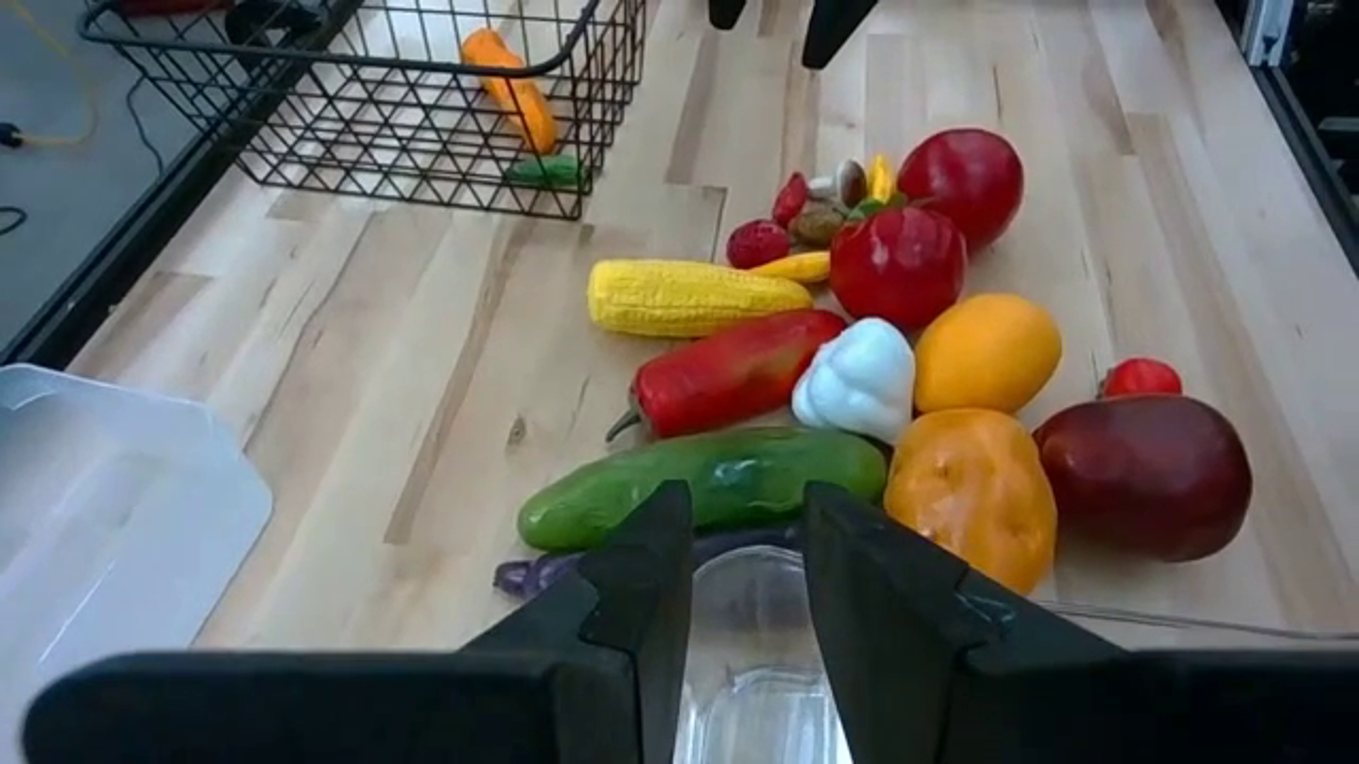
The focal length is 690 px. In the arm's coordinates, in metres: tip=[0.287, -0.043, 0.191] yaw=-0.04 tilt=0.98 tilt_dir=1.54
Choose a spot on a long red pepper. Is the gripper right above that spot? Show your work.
Long red pepper: at (725, 378)
Spot straight below the gripper: (723, 733)
Error right in the image ≈ 0.005 m
Error up in the image ≈ 0.150 m
Image right, in the arm's axes = (cos(yaw), sin(yaw)) = (cos(-0.04), sin(-0.04)) = (0.999, -0.040)
Image up, in the arm's axes = (-sin(yaw), cos(yaw)) = (0.040, 0.999)
Move = error right × image right + error up × image up = 0.005 × (0.999, -0.040) + 0.150 × (0.040, 0.999) = (0.011, 0.150) m
New position = tip + move = (0.287, -0.043) + (0.011, 0.150) = (0.298, 0.107) m
Distance to move = √(0.011² + 0.150²) = 0.150 m
Lined up (within 0.02 m)? 0.150 ≥ 0.02, so no
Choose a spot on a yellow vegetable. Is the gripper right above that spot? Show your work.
Yellow vegetable: at (988, 349)
Spot straight below the gripper: (723, 733)
Error right in the image ≈ 0.122 m
Error up in the image ≈ 0.146 m
Image right, in the arm's axes = (cos(yaw), sin(yaw)) = (cos(-0.04), sin(-0.04)) = (0.999, -0.040)
Image up, in the arm's axes = (-sin(yaw), cos(yaw)) = (0.040, 0.999)
Move = error right × image right + error up × image up = 0.122 × (0.999, -0.040) + 0.146 × (0.040, 0.999) = (0.128, 0.141) m
New position = tip + move = (0.287, -0.043) + (0.128, 0.141) = (0.415, 0.098) m
Distance to move = √(0.128² + 0.141²) = 0.190 m
Lined up (within 0.02 m)? 0.190 ≥ 0.02, so no
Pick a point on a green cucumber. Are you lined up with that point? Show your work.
Green cucumber: at (748, 467)
Spot straight below the gripper: (723, 733)
Error right in the image ≈ 0.013 m
Error up in the image ≈ 0.098 m
Image right, in the arm's axes = (cos(yaw), sin(yaw)) = (cos(-0.04), sin(-0.04)) = (0.999, -0.040)
Image up, in the arm's axes = (-sin(yaw), cos(yaw)) = (0.040, 0.999)
Move = error right × image right + error up × image up = 0.013 × (0.999, -0.040) + 0.098 × (0.040, 0.999) = (0.017, 0.097) m
New position = tip + move = (0.287, -0.043) + (0.017, 0.097) = (0.304, 0.054) m
Distance to move = √(0.017² + 0.097²) = 0.098 m
Lined up (within 0.02 m)? 0.098 ≥ 0.02, so no
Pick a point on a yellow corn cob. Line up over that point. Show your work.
Yellow corn cob: at (659, 298)
Spot straight below the gripper: (723, 733)
Error right in the image ≈ -0.027 m
Error up in the image ≈ 0.199 m
Image right, in the arm's axes = (cos(yaw), sin(yaw)) = (cos(-0.04), sin(-0.04)) = (0.999, -0.040)
Image up, in the arm's axes = (-sin(yaw), cos(yaw)) = (0.040, 0.999)
Move = error right × image right + error up × image up = -0.027 × (0.999, -0.040) + 0.199 × (0.040, 0.999) = (-0.019, 0.200) m
New position = tip + move = (0.287, -0.043) + (-0.019, 0.200) = (0.268, 0.157) m
Distance to move = √((-0.019)² + 0.200²) = 0.201 m
Lined up before the move (within 0.02 m)? 0.201 ≥ 0.02, so no
